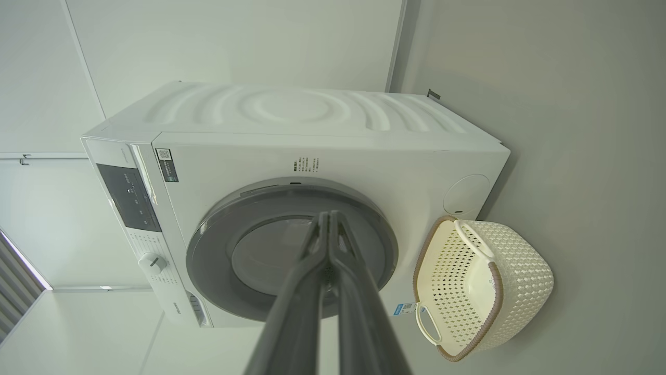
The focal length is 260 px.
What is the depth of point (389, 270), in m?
0.625
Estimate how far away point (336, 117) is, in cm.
56.9
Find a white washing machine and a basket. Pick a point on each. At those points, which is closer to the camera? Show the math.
White washing machine: at (222, 160), depth ≈ 43.6 cm
Basket: at (482, 274), depth ≈ 62.9 cm
Compare the depths: 43.6 < 62.9
Closer to the camera: white washing machine
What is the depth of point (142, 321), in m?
1.284
